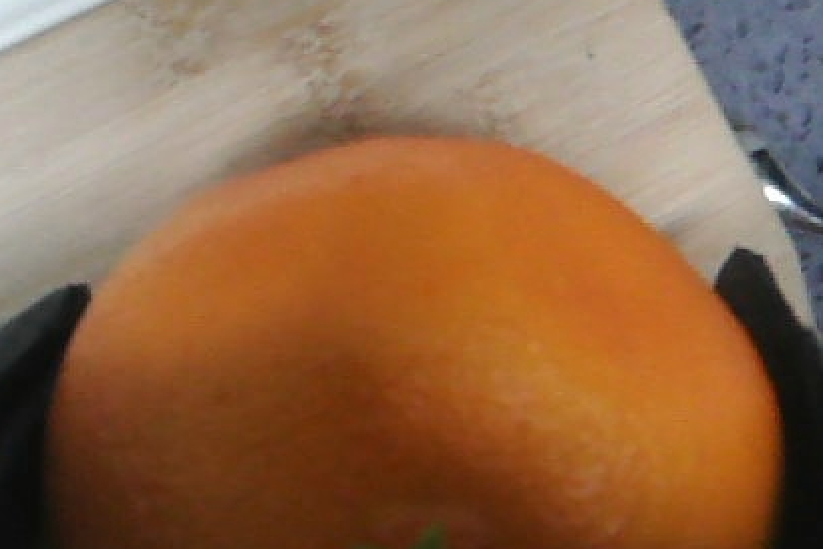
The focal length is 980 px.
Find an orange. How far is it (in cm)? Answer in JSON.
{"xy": [405, 415], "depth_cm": 7.7}
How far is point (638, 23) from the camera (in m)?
0.15
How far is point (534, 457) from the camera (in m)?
0.08
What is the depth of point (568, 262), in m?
0.09
